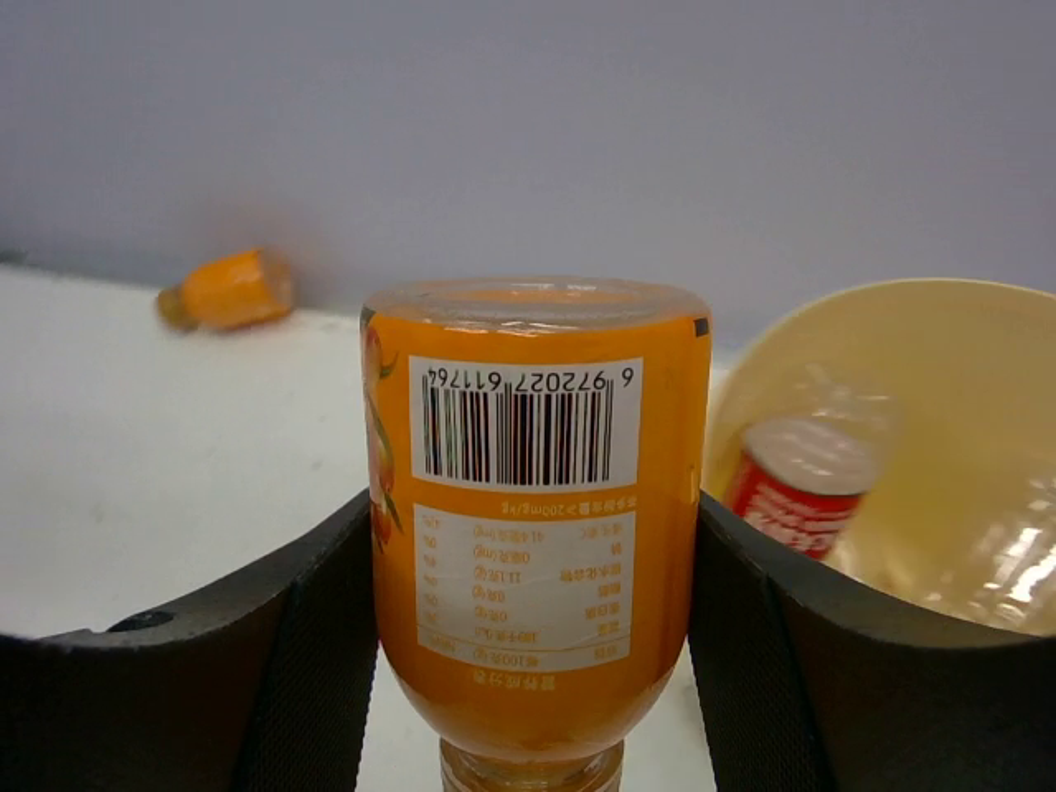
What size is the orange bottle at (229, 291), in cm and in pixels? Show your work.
Real size: about 12.5 cm
Opposite edges: (159, 308), (291, 278)
Size in pixels = sqrt((291 - 159)^2 + (308 - 278)^2) = 135 px
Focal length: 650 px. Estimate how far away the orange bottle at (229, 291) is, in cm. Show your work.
Distance from the camera = focal length * real size / size in pixels = 650 * 12.5 / 135 = 60.2 cm
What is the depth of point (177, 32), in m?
0.452
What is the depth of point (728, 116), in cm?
41.5
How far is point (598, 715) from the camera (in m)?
0.106
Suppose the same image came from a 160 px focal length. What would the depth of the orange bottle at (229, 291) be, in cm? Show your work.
Distance from the camera = focal length * real size / size in pixels = 160 * 12.5 / 135 = 14.8 cm
